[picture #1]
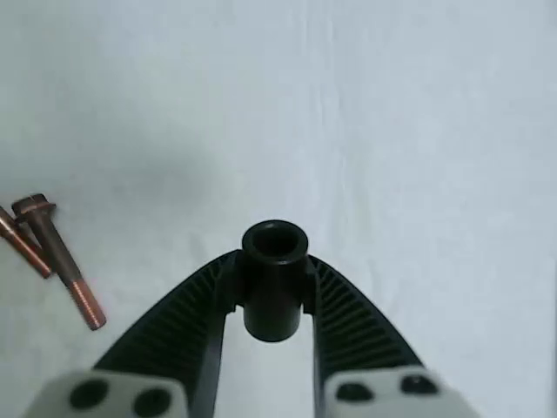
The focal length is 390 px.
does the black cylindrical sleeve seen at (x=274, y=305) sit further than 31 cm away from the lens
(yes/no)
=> No
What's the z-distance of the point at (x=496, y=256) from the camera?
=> 20.4 cm
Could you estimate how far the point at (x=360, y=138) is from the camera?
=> 20.1 cm
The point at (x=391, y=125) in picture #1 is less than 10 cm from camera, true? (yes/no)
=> No
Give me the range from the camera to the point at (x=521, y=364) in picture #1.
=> 20.7 cm
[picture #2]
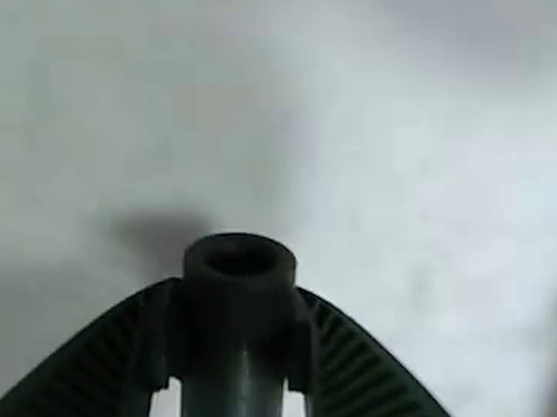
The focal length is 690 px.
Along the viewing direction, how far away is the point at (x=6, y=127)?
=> 12.5 cm
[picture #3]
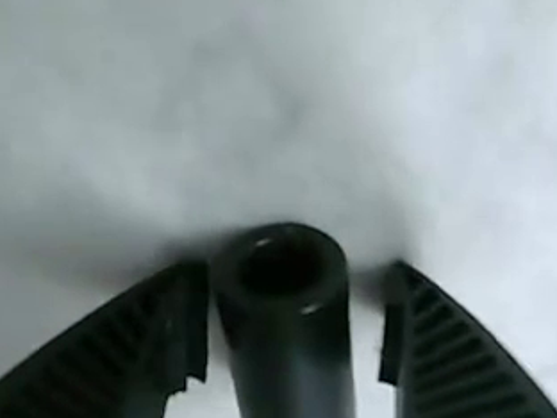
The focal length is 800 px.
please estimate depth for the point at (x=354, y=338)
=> 13.3 cm
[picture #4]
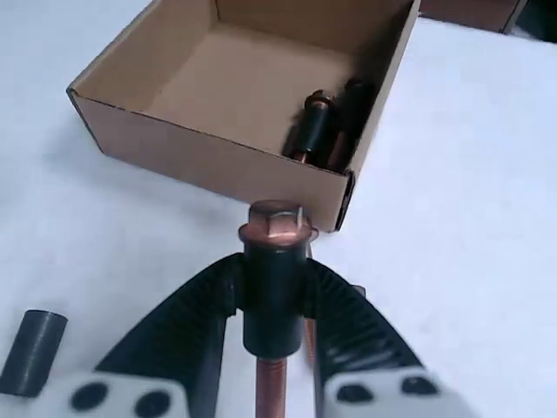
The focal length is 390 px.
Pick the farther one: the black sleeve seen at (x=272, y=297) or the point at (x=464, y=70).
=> The point at (x=464, y=70)
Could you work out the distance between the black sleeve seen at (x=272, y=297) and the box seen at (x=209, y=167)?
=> 11.0 cm
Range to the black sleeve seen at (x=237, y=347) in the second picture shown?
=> 11.3 cm
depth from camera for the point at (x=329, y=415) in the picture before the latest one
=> 12.9 cm
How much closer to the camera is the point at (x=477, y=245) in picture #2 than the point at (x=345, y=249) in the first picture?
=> 7.4 cm
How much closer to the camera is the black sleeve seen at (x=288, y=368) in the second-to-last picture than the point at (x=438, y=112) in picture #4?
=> 15.1 cm
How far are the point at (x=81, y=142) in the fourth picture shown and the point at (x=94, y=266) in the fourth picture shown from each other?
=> 9.0 cm
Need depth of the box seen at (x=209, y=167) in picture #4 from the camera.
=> 20.9 cm
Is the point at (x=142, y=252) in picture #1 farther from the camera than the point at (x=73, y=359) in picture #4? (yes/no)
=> Yes
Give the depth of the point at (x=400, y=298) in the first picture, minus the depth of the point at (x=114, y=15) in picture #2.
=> 9.1 cm
